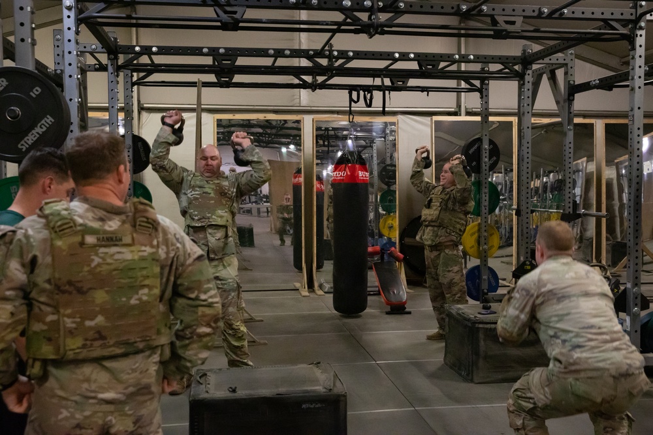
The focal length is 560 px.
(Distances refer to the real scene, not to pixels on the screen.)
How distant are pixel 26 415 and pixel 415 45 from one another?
7.74 metres

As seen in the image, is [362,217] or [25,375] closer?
[25,375]

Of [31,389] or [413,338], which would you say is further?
[413,338]

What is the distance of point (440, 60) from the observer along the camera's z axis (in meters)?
4.69

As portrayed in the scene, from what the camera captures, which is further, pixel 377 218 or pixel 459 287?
pixel 377 218

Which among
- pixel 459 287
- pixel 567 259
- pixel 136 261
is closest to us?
pixel 136 261

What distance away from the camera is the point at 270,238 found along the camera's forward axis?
8273mm

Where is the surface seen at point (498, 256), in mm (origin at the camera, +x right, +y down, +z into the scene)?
(2697, 614, 8719)

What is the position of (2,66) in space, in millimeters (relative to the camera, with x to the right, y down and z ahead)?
(-1683, -783, 2887)

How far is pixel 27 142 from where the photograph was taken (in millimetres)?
2834

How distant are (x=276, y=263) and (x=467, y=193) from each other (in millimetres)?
3832

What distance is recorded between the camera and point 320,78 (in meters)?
8.84

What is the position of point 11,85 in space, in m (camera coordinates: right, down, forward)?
(-1.57, -0.66, 2.77)

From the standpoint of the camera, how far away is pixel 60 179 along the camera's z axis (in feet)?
7.73

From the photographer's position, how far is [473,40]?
8883mm

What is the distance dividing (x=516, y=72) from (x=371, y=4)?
1.97m

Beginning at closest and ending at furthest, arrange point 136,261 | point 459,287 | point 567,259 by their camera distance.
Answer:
1. point 136,261
2. point 567,259
3. point 459,287

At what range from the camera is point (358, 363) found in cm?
482

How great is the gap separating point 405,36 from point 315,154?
2514 mm

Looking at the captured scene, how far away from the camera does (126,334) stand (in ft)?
5.66

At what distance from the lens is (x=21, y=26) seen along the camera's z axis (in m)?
2.89

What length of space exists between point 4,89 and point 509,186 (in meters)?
7.46

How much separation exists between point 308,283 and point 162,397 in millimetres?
4504
